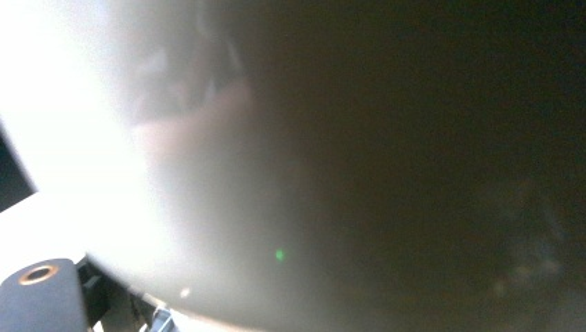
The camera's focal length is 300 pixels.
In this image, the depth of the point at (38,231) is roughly 14.3 inches.
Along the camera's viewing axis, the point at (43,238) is 13.9 inches out.
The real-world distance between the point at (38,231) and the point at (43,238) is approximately 0.8 inches.
